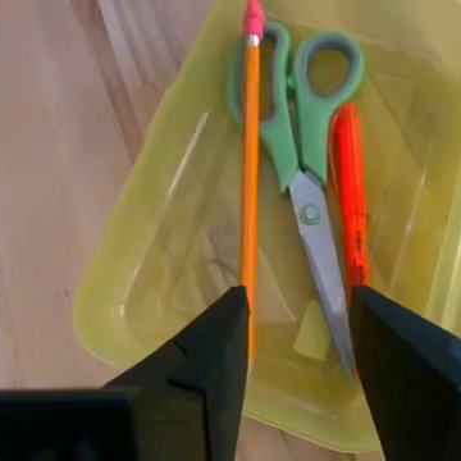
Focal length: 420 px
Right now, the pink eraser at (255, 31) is 16.2 cm from the gripper tips.
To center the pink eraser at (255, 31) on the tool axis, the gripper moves 1.6 cm to the left and 7.8 cm up.
